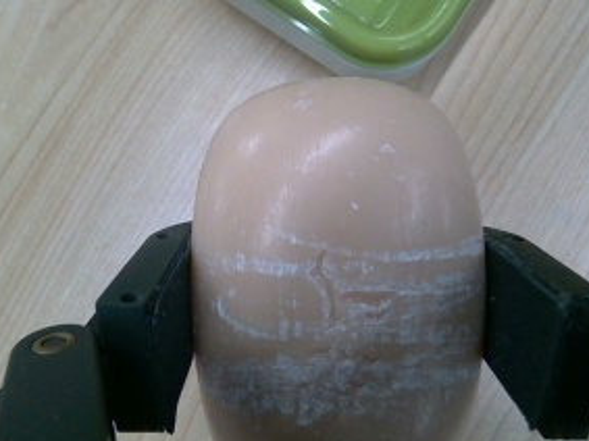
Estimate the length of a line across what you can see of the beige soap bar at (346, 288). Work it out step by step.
Actual size ≈ 4.9 cm
Opposite edges: (194, 288), (483, 288)
Size in the image = 483 - 194 = 289 px
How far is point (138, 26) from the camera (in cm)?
16.1
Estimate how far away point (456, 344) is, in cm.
7.3
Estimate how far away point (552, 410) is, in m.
0.067
